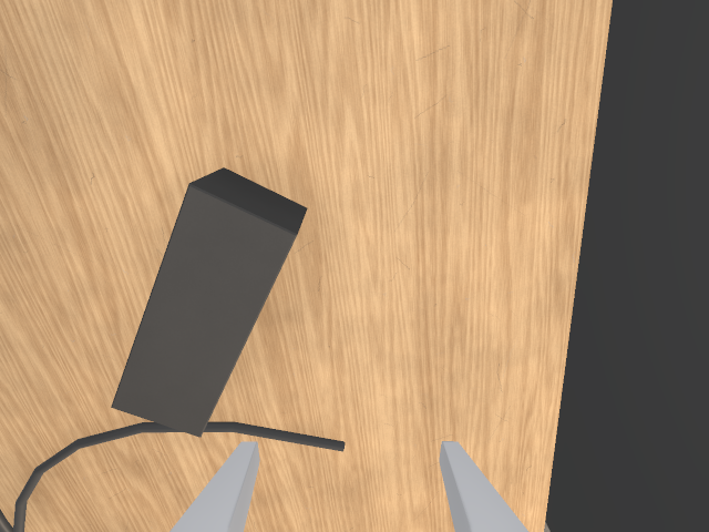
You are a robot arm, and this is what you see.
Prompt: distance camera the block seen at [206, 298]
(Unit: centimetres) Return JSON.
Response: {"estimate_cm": 15.9}

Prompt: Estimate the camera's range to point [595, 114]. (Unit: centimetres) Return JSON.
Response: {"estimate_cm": 17.9}

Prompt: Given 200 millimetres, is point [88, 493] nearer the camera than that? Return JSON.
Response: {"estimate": false}

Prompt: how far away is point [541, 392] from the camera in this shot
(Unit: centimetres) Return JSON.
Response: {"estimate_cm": 24.1}

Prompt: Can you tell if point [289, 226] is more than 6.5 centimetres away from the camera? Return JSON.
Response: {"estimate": true}

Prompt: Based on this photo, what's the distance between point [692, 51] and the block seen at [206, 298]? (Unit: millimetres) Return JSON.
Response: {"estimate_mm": 632}

